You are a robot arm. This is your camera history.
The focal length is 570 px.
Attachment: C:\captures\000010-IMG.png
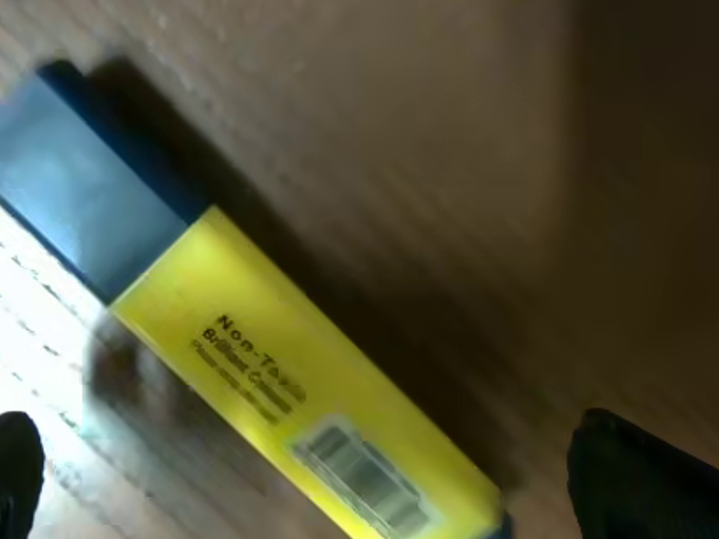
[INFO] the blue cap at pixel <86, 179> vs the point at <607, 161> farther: the point at <607, 161>
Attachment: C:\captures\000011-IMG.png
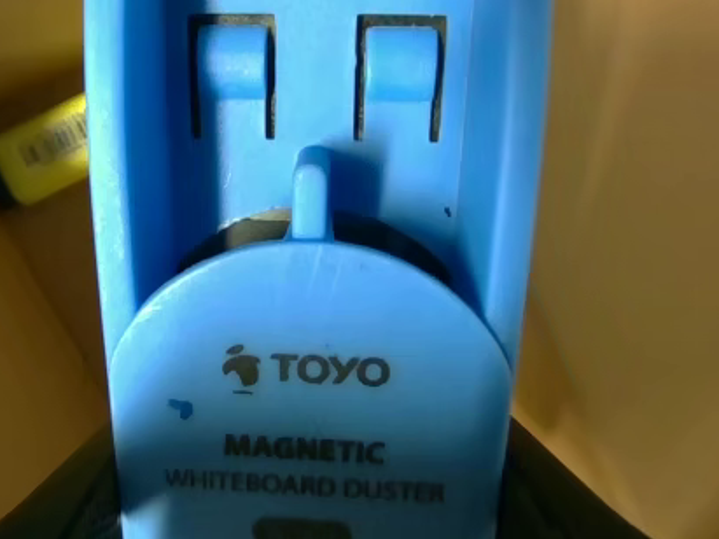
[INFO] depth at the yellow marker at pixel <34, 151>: 17.5 centimeters
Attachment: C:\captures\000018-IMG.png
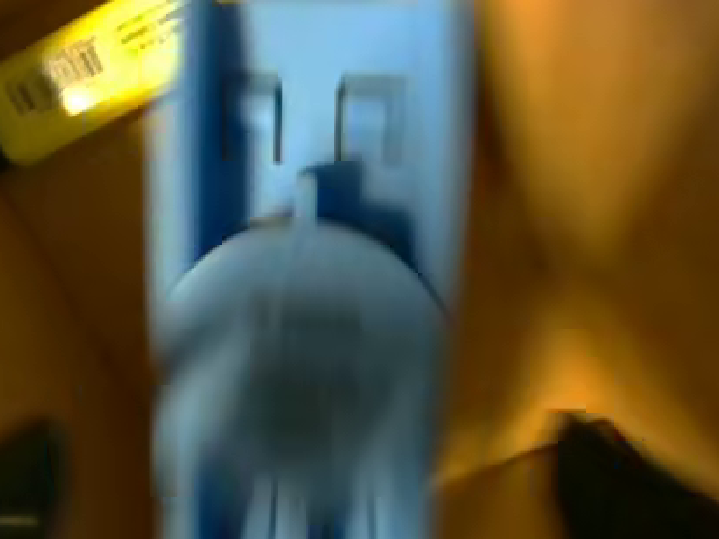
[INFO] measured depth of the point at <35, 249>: 15.5 centimeters
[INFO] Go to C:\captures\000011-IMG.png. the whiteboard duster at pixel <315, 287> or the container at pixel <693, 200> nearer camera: the whiteboard duster
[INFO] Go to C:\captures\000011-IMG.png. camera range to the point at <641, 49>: 21.4 centimeters
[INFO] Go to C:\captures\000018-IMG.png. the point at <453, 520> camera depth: 19.0 centimeters
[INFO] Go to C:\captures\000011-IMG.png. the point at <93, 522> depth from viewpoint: 5.9 centimeters
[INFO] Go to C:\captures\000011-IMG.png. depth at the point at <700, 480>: 25.1 centimeters
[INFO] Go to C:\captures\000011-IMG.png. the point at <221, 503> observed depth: 7.0 centimeters
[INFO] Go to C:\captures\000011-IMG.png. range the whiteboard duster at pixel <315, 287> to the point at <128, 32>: 3.5 centimeters
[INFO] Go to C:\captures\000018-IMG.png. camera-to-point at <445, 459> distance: 18.5 centimeters
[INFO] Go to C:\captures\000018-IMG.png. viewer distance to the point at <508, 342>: 17.5 centimeters
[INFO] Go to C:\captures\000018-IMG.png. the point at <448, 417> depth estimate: 18.1 centimeters
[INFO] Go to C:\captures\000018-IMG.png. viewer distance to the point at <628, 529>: 6.9 centimeters
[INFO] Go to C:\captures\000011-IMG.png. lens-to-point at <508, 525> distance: 6.5 centimeters
